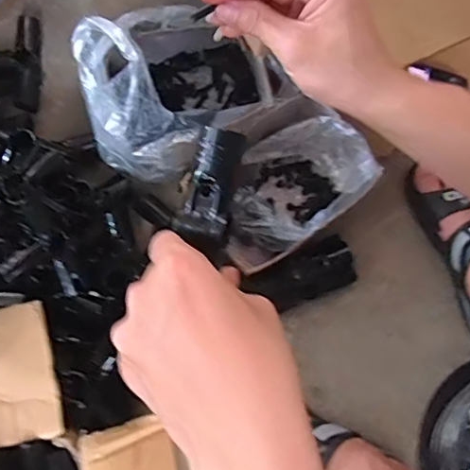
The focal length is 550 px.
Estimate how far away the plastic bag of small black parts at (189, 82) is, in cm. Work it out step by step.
Edges: (81, 91), (271, 91)
Physical size ≈ 24.3 cm
Size in pixels = 271 − 81 = 190 px
Depth = focal length × physical size ÷ size in pixels = 550 × 24.3 ÷ 190 = 70.3 cm
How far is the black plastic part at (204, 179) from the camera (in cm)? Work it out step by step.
Edges: (233, 131), (193, 245)
Physical size ≈ 7.5 cm
Size in pixels = √((233 − 193)² + (245 − 131)²) = 121 px
Depth = focal length × physical size ÷ size in pixels = 550 × 7.5 ÷ 121 = 34.1 cm
